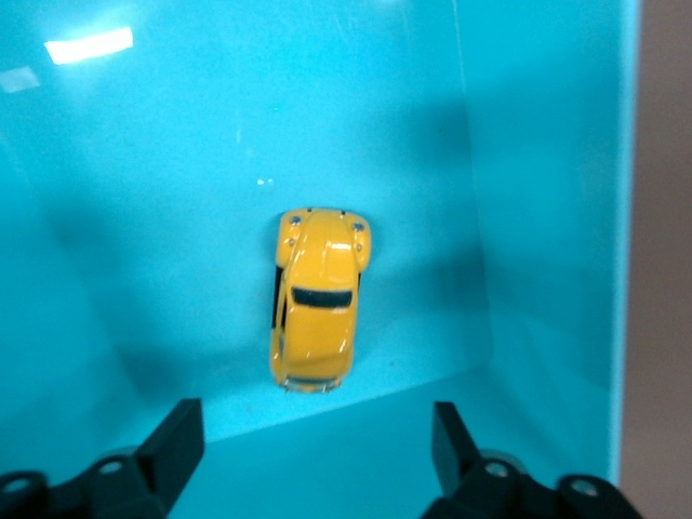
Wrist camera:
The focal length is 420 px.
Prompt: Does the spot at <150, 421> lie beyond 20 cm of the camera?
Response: Yep

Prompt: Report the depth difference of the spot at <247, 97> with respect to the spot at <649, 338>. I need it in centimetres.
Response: Roughly -9.7 cm

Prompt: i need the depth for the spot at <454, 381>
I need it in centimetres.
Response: Roughly 28.1 cm

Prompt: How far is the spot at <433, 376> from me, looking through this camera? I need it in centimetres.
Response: Roughly 28.4 cm

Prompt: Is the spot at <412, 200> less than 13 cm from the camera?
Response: Nope

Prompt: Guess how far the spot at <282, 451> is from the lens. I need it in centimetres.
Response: Roughly 25.9 cm

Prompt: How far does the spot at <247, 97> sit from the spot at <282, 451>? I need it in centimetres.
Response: Roughly 20.6 cm

